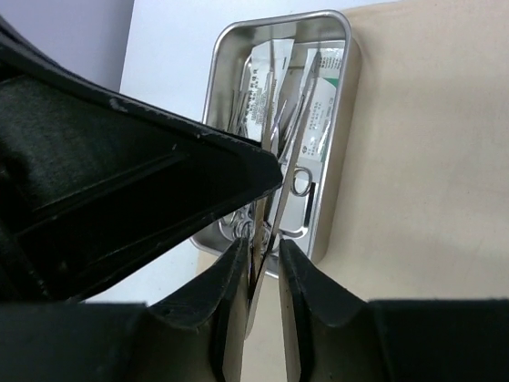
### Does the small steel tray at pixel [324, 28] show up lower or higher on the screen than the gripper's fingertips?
higher

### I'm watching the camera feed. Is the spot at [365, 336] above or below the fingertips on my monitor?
below

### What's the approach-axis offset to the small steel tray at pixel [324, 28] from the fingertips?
9.7 inches

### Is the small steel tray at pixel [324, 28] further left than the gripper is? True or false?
false

